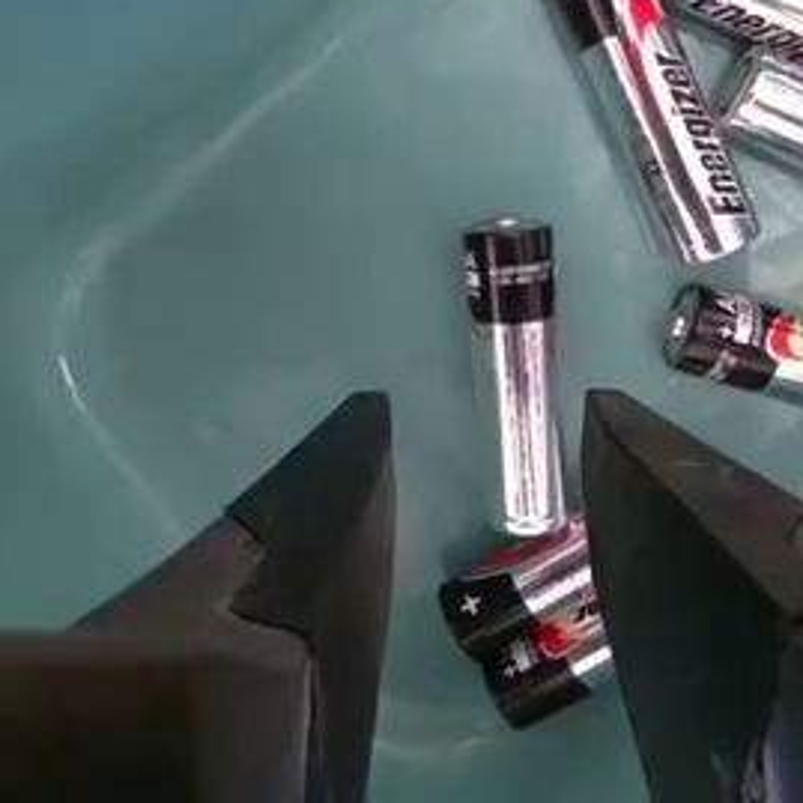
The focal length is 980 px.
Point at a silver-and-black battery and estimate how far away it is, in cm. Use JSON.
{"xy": [505, 246], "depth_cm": 15.1}
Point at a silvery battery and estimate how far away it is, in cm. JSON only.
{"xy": [744, 344], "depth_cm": 14.9}
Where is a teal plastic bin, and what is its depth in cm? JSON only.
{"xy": [49, 249], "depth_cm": 15.8}
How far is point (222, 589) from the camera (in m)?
0.064
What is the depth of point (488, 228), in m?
0.153
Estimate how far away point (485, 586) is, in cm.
16.0
